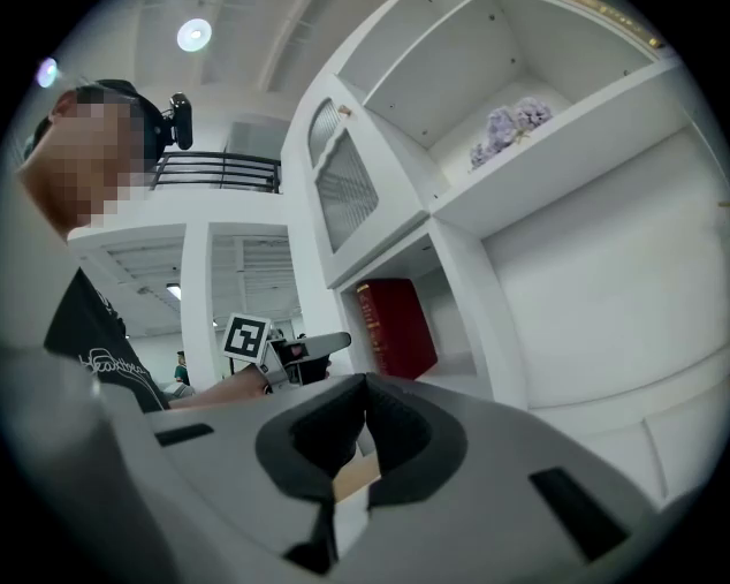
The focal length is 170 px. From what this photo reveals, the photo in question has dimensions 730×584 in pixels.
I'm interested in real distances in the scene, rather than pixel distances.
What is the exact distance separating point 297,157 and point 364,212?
1631 millimetres

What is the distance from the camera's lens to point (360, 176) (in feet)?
0.963

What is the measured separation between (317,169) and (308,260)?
83.9cm

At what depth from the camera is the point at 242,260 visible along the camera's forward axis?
80.48 inches

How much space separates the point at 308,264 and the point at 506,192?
1.192m

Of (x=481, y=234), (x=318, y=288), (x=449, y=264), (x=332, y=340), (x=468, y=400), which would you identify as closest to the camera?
(x=468, y=400)

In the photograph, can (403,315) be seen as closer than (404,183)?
No

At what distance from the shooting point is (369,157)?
25.6 centimetres

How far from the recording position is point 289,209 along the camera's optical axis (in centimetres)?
151.2

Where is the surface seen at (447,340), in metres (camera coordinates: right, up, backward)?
(0.222, -0.131, -0.436)

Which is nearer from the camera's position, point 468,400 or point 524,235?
point 468,400

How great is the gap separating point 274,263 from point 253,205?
45.49 inches

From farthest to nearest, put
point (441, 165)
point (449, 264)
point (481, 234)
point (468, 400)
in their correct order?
1. point (441, 165)
2. point (481, 234)
3. point (449, 264)
4. point (468, 400)

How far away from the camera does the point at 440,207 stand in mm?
193

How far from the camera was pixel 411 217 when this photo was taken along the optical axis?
212 millimetres

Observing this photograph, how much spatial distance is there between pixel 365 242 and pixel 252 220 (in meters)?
1.704

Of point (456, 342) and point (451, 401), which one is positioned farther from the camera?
point (456, 342)

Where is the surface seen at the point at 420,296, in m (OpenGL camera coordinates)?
(0.164, -0.014, -0.496)

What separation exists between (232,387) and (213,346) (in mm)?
1320

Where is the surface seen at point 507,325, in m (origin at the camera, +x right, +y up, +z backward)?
(0.269, -0.064, -0.273)

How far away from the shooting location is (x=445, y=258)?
199 millimetres

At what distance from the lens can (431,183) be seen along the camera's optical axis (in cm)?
26.8

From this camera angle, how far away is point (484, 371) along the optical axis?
0.169 meters
